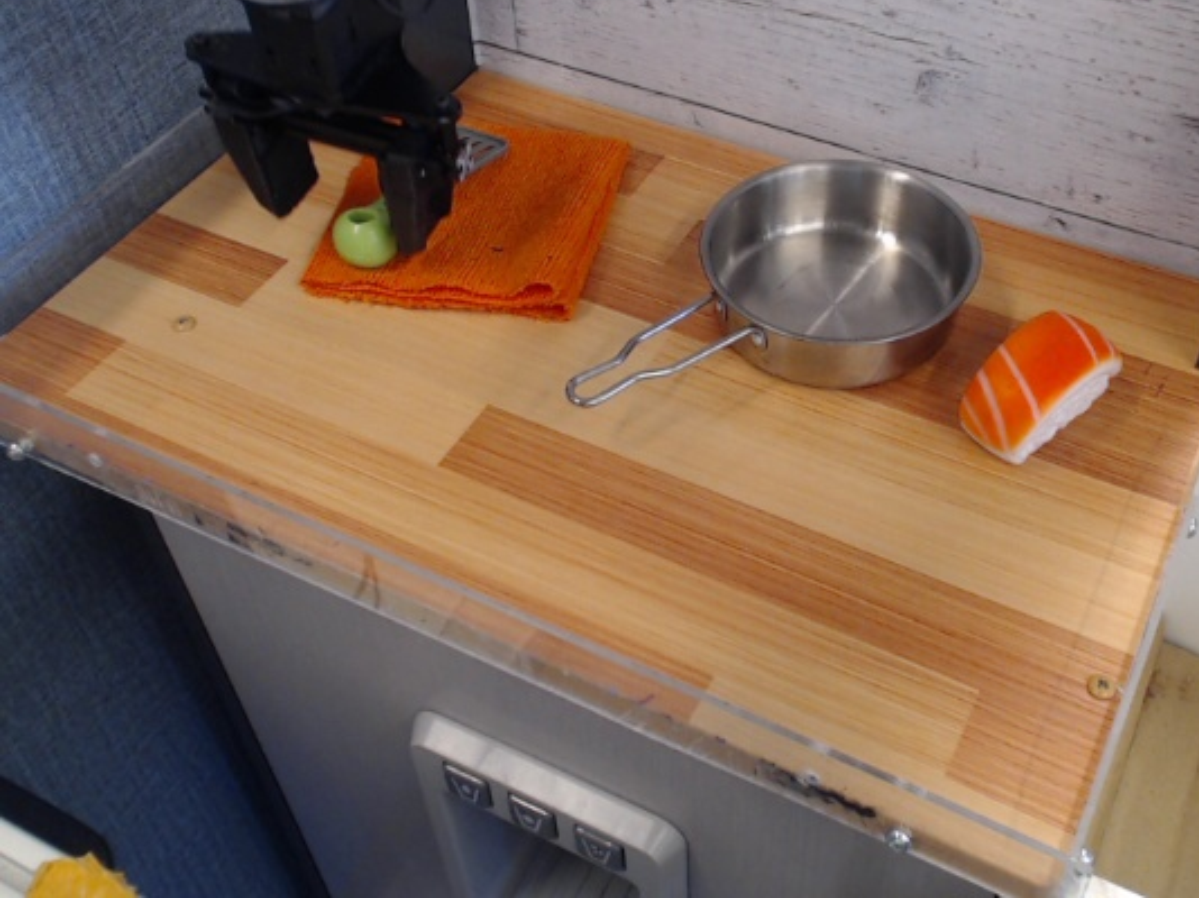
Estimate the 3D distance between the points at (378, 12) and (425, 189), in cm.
6.0
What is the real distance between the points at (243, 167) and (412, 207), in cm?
6.8
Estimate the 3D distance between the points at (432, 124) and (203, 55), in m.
0.087
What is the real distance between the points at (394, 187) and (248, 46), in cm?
7.0
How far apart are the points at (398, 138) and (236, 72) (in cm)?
5.8
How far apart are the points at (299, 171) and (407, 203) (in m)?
0.067
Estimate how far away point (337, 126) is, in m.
0.469
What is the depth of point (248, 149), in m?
0.479
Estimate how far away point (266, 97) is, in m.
0.478
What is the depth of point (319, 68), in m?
0.438
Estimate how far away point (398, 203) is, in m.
0.473
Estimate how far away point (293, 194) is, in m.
0.512
